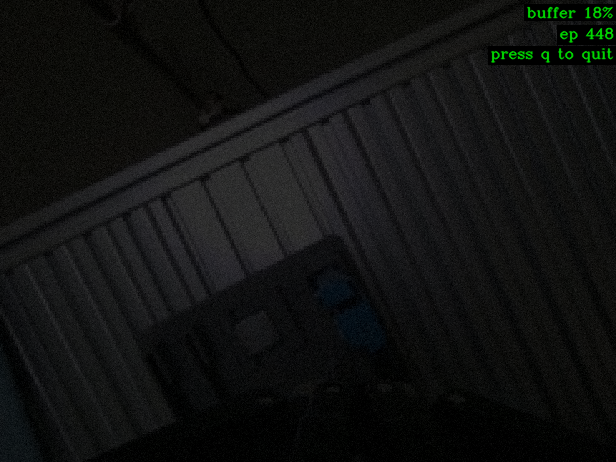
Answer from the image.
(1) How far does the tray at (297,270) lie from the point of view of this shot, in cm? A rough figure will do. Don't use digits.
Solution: thirty-seven centimetres
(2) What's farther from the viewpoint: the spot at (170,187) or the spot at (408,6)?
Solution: the spot at (408,6)
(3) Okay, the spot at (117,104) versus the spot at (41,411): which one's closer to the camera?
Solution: the spot at (41,411)
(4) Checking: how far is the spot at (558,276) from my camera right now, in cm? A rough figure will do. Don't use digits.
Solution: thirty-eight centimetres
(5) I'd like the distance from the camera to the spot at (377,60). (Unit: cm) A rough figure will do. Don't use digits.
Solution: thirty-seven centimetres
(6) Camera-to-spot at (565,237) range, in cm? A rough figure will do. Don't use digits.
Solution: thirty-eight centimetres
